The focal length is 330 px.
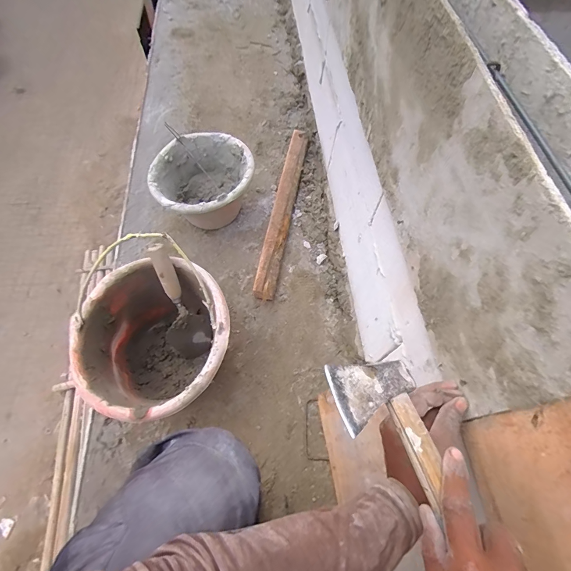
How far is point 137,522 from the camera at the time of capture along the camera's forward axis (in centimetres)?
30.4

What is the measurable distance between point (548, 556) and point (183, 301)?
68.6 cm

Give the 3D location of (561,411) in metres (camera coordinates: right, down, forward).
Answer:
(0.215, 0.098, 0.260)

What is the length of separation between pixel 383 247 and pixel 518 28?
0.336 meters

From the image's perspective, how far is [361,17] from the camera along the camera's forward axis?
61.8 cm

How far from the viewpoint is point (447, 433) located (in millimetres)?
357

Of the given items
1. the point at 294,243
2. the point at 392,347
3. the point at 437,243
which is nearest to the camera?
the point at 437,243

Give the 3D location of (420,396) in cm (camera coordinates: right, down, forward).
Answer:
(15.2, 12.4, 37.5)

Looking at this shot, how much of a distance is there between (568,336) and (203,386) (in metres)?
0.498

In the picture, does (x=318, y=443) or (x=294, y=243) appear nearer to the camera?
(x=318, y=443)

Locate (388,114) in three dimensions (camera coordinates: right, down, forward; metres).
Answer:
(0.164, -0.274, 0.532)

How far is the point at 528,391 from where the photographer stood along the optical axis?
0.279 metres

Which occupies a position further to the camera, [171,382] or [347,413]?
[171,382]

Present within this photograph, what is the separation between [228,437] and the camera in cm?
36.8

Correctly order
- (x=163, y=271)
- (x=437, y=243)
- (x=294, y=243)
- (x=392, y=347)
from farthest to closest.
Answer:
(x=294, y=243), (x=163, y=271), (x=392, y=347), (x=437, y=243)

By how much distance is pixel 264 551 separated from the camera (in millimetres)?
284

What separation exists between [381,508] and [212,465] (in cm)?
17.1

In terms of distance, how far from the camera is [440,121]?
0.387 meters

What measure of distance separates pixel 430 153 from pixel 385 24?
0.856 feet

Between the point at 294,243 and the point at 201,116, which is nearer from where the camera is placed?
the point at 294,243

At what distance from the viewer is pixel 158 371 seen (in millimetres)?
740

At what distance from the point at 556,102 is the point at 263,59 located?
126.2 cm

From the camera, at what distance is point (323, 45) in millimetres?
934
